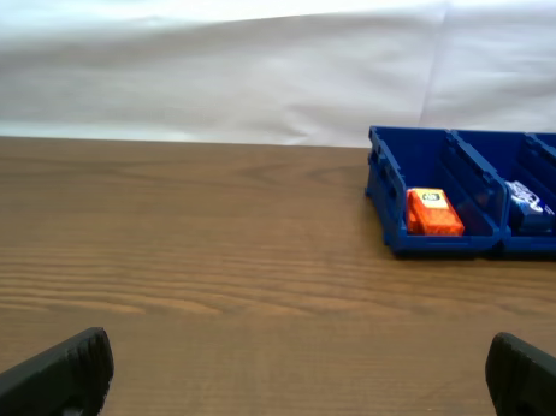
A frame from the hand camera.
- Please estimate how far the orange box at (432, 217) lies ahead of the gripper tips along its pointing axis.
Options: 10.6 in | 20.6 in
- 10.6 in
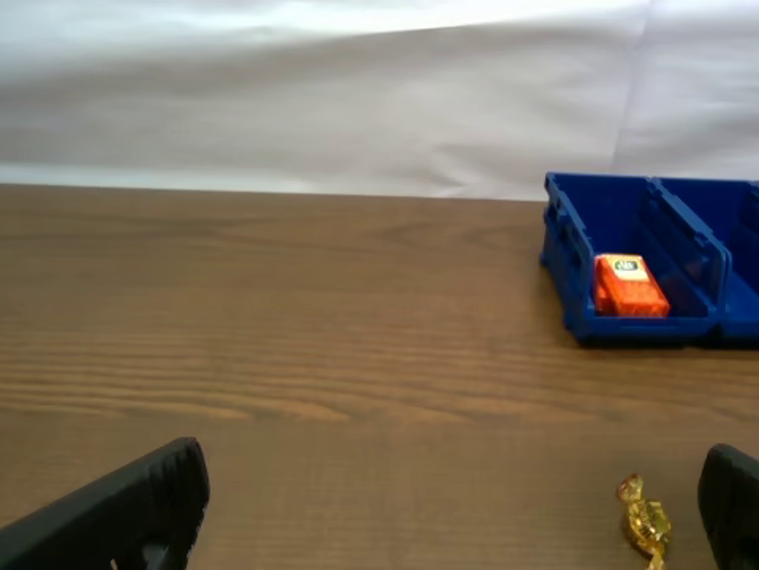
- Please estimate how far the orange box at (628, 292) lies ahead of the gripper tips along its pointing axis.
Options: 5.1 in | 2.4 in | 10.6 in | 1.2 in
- 10.6 in
